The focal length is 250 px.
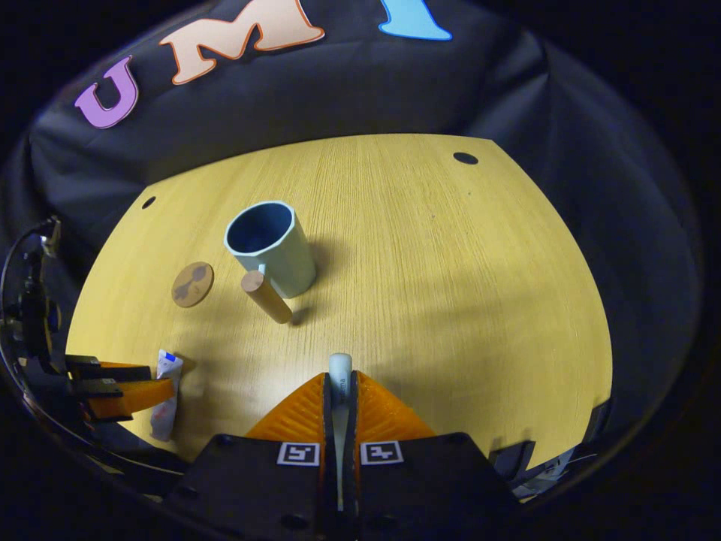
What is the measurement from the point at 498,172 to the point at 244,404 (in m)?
0.62

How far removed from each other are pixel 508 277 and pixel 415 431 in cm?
27.0

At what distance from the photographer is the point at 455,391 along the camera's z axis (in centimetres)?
20.5

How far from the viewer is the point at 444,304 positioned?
0.26m

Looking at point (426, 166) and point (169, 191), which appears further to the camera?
point (169, 191)

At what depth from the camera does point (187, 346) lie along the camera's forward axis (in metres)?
0.25

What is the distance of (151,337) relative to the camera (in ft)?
0.84

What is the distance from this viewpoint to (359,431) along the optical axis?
0.08 m

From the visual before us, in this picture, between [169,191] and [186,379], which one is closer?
[186,379]

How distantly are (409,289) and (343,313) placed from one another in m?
0.08

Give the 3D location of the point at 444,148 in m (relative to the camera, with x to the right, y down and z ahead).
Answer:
(0.201, -0.323, 0.473)

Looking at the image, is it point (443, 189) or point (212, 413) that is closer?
point (212, 413)

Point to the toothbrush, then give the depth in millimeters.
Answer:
(340,373), 132 millimeters

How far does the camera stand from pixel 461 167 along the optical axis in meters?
0.42

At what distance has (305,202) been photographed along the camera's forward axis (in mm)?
390

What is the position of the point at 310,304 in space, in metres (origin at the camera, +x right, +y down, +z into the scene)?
(-0.059, 0.046, 0.278)

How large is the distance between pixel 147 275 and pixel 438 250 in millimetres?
510

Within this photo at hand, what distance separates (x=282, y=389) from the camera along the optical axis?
8.65 inches
